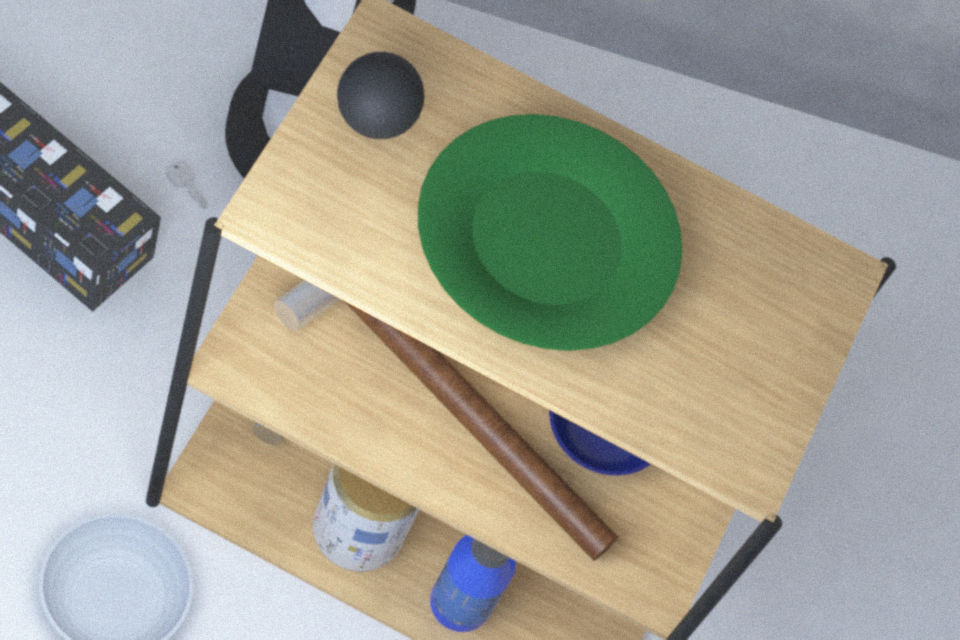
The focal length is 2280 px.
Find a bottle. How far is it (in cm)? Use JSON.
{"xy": [470, 585], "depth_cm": 172.8}
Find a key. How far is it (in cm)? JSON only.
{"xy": [185, 180], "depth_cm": 194.9}
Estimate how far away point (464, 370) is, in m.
1.670
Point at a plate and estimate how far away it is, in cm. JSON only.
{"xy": [549, 232], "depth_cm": 148.0}
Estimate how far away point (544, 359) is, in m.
1.440
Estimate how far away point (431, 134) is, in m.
1.501
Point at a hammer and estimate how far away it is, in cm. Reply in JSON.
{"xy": [470, 416], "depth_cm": 162.8}
